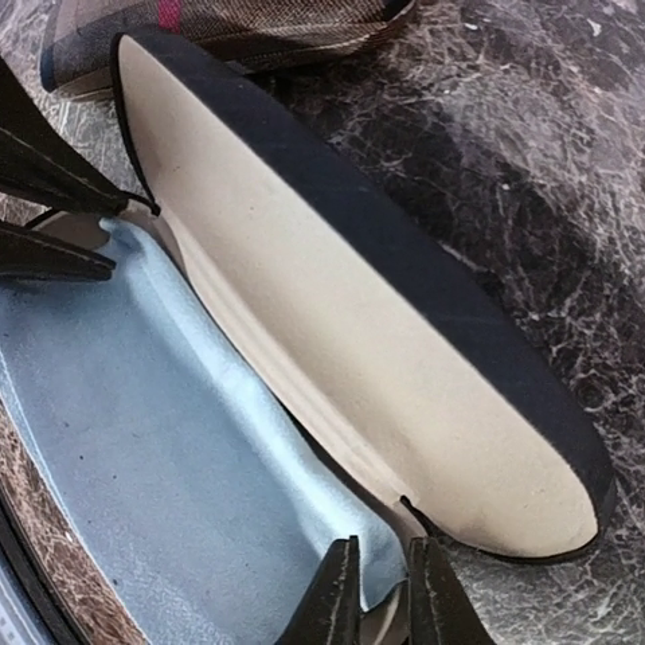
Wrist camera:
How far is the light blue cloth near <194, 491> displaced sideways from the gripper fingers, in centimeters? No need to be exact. 4 to the left
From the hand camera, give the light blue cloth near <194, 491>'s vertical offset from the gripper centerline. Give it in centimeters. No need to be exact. 1 up
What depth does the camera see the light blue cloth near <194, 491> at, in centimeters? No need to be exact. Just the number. 10
